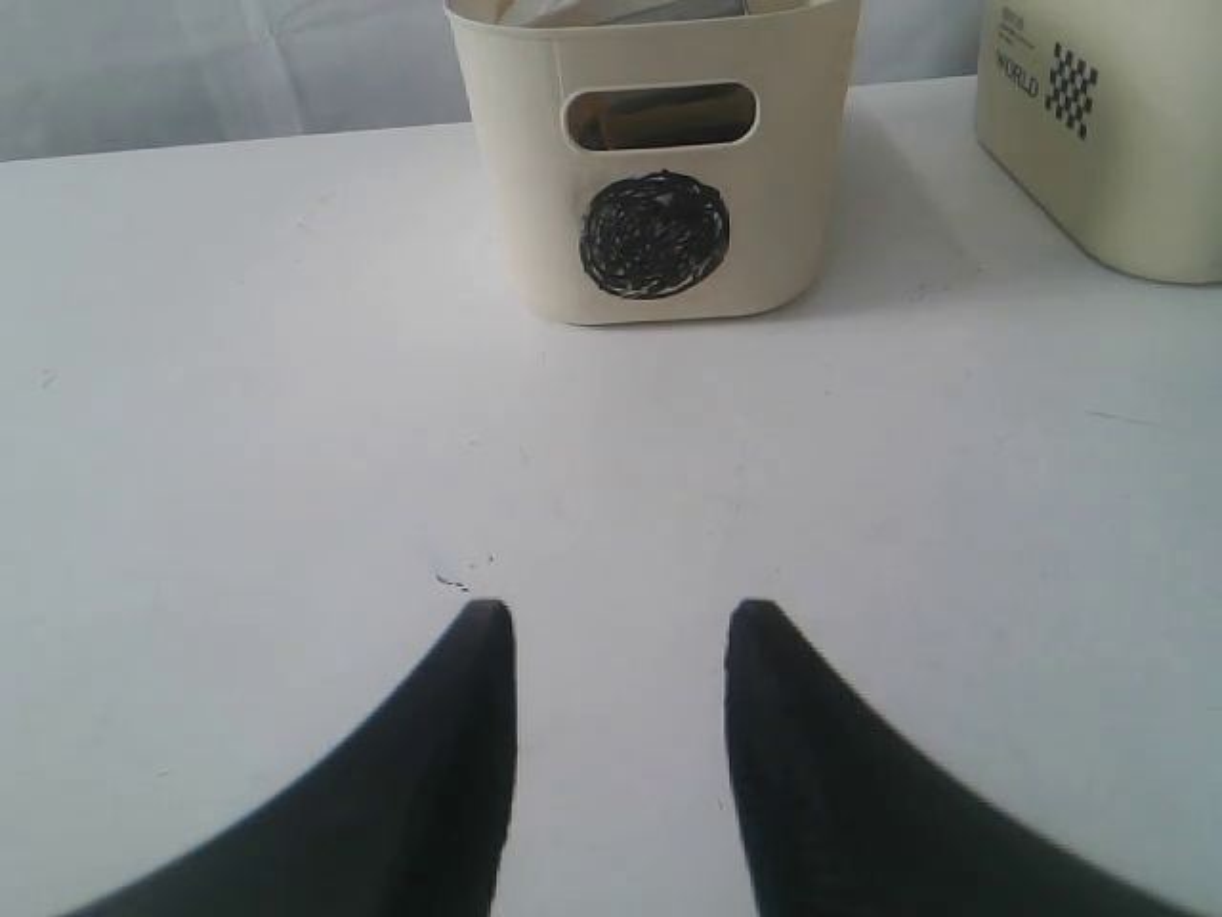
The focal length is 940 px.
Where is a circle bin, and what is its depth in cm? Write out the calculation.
Location: (659, 170)
Endpoints: (485, 162), (837, 162)
Apparent size = 837 - 485 = 352 px
Physical size: about 14.0 cm
Distance = focal length * physical size / apparent size = 940 * 14.0 / 352 = 37.4 cm
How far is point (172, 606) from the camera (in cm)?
30.2
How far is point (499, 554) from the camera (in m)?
0.312
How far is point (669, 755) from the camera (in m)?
0.247
